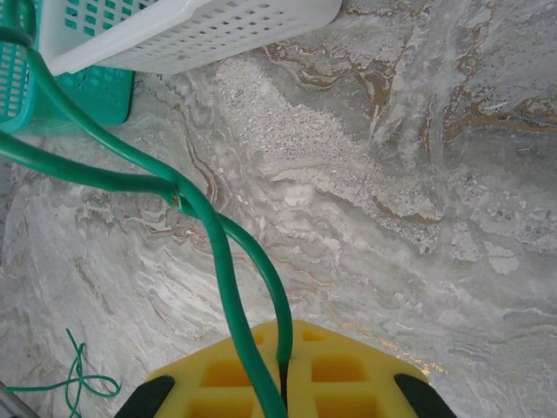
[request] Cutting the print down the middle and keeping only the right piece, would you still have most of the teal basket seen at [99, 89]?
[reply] no
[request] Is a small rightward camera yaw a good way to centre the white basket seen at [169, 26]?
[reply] no
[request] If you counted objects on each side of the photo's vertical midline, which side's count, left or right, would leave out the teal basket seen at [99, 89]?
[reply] right
